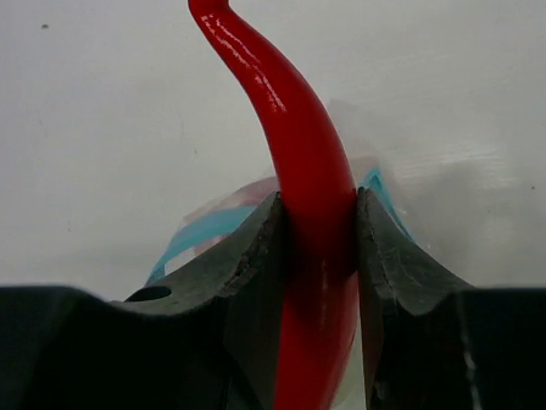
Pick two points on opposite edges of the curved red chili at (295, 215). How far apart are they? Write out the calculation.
Real size ≈ 10.8 cm
Opposite edges: (259, 33), (332, 400)
Size in the image = sqrt((332 - 259)^2 + (400 - 33)^2) = 374 px
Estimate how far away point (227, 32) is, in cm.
12.0
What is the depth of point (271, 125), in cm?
12.3
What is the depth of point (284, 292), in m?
0.129
